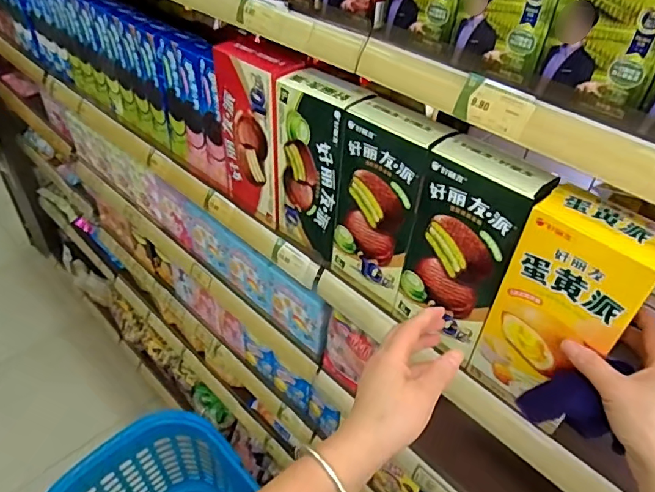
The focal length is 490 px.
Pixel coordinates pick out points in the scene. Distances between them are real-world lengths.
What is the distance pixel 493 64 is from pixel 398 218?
0.186 m

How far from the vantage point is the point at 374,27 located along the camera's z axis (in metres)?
0.516

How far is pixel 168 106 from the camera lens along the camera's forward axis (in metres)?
0.826

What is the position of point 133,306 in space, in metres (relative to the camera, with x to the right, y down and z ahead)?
(-0.647, 0.201, 1.639)

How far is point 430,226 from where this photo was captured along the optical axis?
515mm

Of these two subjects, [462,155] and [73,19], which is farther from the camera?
[73,19]

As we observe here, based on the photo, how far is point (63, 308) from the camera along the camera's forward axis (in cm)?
209.6

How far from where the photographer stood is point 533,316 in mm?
456

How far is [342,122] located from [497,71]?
0.583 feet

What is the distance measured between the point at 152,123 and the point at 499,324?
0.699 m

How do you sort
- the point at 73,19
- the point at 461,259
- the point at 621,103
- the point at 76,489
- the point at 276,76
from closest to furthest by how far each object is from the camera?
the point at 621,103, the point at 461,259, the point at 276,76, the point at 76,489, the point at 73,19

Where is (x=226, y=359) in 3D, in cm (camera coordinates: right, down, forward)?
(-24.0, 27.2, 117.0)

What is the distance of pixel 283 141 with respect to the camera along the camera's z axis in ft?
2.107

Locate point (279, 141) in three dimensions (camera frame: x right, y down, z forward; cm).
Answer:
(-6.3, -13.8, 64.6)

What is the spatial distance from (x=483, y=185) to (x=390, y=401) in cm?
21.3

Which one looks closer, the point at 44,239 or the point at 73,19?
the point at 73,19

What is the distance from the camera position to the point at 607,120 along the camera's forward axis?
0.385 meters

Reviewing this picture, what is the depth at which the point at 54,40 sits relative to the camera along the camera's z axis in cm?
105.2

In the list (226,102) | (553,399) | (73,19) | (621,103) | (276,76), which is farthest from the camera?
(73,19)

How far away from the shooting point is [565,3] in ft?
1.221

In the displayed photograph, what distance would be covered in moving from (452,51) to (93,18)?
704 mm

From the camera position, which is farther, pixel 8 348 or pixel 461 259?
pixel 8 348

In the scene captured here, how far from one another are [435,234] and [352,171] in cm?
12.5
